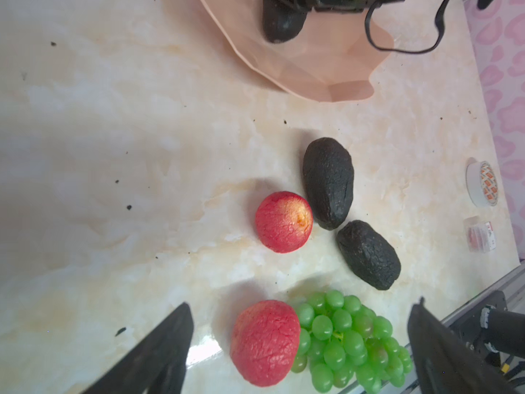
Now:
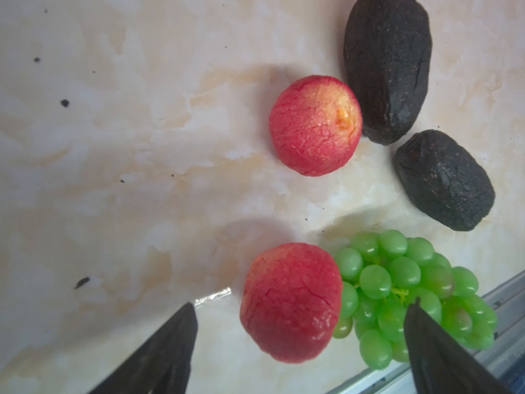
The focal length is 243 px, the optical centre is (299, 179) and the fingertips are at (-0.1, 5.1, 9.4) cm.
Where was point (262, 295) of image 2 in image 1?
[249, 335]
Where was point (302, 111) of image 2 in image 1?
[277, 215]
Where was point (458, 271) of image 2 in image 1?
[378, 319]
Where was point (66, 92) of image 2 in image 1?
[130, 200]
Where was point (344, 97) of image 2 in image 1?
[302, 207]
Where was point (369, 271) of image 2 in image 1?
[318, 319]
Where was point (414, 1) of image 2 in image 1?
[343, 149]
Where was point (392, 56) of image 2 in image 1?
[330, 180]
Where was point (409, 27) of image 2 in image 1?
[340, 165]
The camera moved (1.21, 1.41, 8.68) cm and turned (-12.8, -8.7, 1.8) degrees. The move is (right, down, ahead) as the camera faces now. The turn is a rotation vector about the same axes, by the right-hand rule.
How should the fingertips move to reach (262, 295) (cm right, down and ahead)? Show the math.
Same point in image 1: (249, 335)
Lens distortion: small
Corrected for the turn = (249, 335) rotated by (12.8, 8.7, -1.8) degrees = (293, 266)
Shift in x = 293 - 262 = 31 px
Pixels from centre = 293 - 299 = -6 px
Depth = (focal length × move right - pixels from centre × move ahead) / shift = (243 × 1.21 - (-6) × 8.68) / 31 = (294.03 - (-52.08)) / 31 = 346.11 / 31 = 11.2 cm
Right of the camera ≈ -1.7 cm
Down from the camera ≈ 5.0 cm
Offset = (right, down, depth) - fingertips = (-1.7, 5.0, 11.2) - (-0.1, 5.1, 9.4) = (-1.6, -0.1, 1.8) cm
Between the fingers? no
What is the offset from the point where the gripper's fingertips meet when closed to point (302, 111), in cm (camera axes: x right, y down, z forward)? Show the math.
Same point in image 1: (277, 215)
Lens distortion: small, but non-square pixels can throw off triangulation
Depth ≈ 12.2 cm
Right of the camera ≈ 0.2 cm
Down from the camera ≈ -3.2 cm
Offset = (right, down, depth) - fingertips = (0.2, -3.2, 12.2) - (-0.1, 5.1, 9.4) = (0.3, -8.3, 2.8) cm
Between the fingers? no
